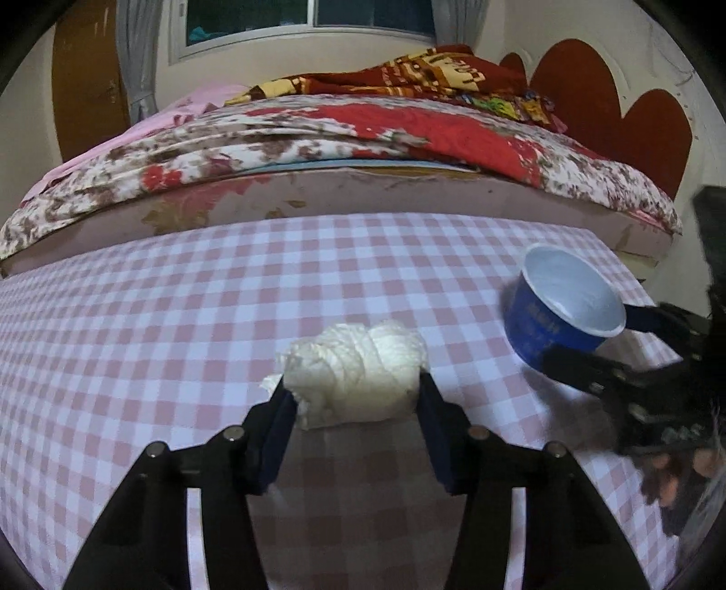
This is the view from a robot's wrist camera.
**In terms of distance to the camera, which is greater: the spot at (443, 235) or the spot at (539, 179)? Answer in a sentence.**
Between the spot at (539, 179) and the spot at (443, 235), the one that lies farther from the camera is the spot at (539, 179).

**What is the distance between the camera and the spot at (273, 446)? Answer in a sentence.**
From the lens, the spot at (273, 446) is about 7.6 cm away.

**How do the spot at (427, 308) and the spot at (340, 426) compare, which is closer to the camera? Answer in a sentence.**
When the spot at (427, 308) and the spot at (340, 426) are compared by distance to the camera, the closer is the spot at (340, 426).

**Is the spot at (297, 135) further away from the camera than the spot at (290, 272)? Write 1 for yes and 0 for no.**
1

**What distance is there between the spot at (443, 235) and the spot at (290, 272)? Reply in plain English.**
Straight-line distance, the spot at (443, 235) to the spot at (290, 272): 14.4 cm.

